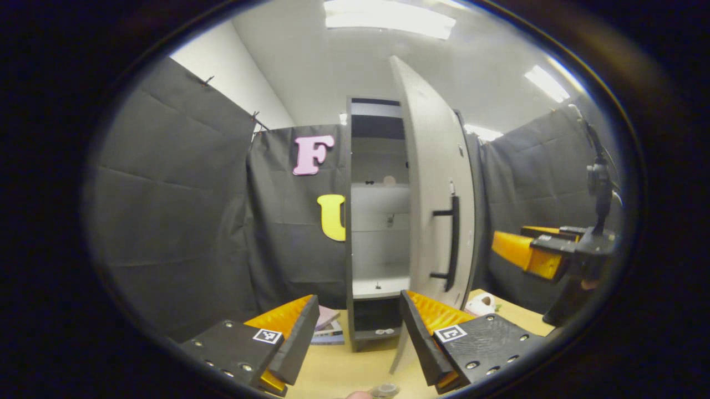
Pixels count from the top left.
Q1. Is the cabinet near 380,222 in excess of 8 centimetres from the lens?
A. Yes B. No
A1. A. Yes

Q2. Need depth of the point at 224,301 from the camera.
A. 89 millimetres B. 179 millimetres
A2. B. 179 millimetres

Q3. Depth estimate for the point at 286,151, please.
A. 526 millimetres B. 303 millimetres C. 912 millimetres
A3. B. 303 millimetres

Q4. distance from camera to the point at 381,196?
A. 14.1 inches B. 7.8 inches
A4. B. 7.8 inches

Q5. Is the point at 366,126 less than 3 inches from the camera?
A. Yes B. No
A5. B. No

